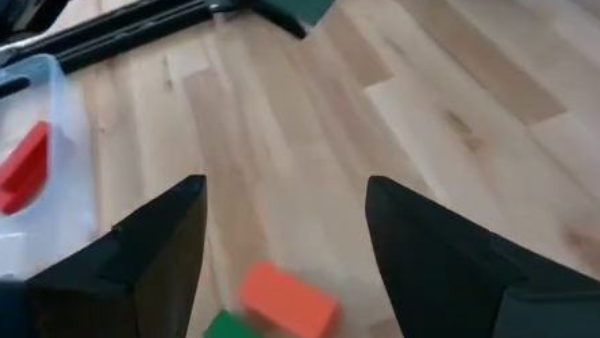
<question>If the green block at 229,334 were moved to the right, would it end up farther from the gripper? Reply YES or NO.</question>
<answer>NO</answer>
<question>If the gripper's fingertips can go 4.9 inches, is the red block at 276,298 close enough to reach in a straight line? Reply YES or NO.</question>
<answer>NO</answer>
